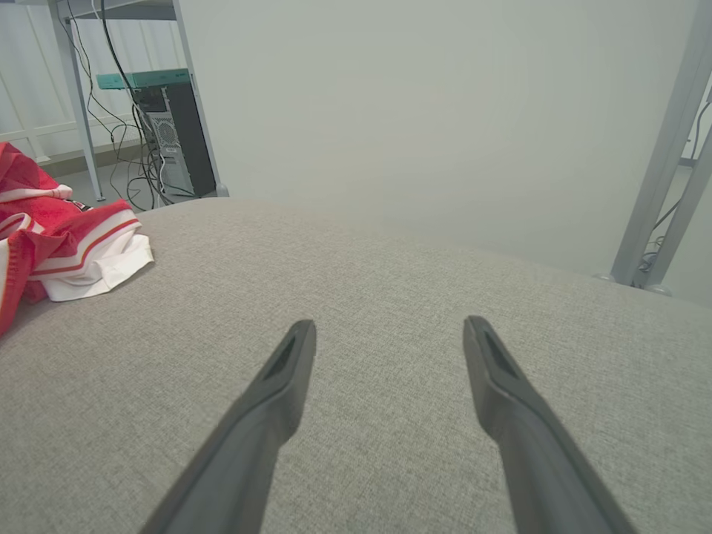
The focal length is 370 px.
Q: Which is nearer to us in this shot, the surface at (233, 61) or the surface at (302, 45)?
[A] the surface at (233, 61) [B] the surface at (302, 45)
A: [B] the surface at (302, 45)
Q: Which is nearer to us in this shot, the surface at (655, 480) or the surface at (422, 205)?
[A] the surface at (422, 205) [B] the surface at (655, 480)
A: [B] the surface at (655, 480)
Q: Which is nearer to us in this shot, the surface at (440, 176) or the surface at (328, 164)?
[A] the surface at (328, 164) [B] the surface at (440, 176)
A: [B] the surface at (440, 176)
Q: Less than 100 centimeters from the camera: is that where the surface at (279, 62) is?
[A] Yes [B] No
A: [A] Yes
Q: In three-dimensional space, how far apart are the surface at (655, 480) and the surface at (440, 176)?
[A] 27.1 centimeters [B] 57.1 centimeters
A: [B] 57.1 centimeters
